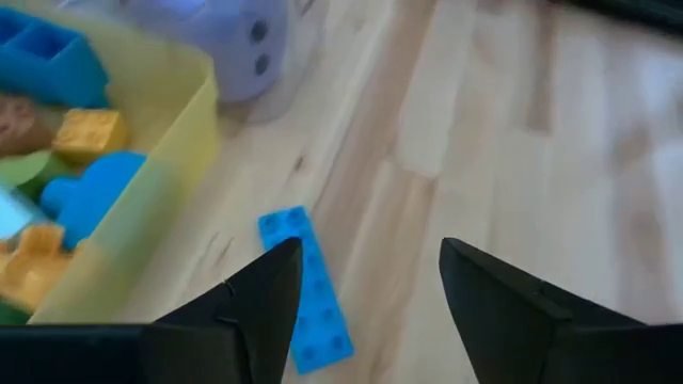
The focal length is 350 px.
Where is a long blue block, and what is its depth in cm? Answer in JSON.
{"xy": [50, 67], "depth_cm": 20.4}
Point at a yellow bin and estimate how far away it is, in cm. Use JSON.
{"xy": [162, 89], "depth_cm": 23.8}
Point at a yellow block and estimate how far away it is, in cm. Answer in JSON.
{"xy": [93, 132], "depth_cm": 22.9}
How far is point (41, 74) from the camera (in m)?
0.210
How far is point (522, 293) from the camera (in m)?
0.068
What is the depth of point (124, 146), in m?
0.245
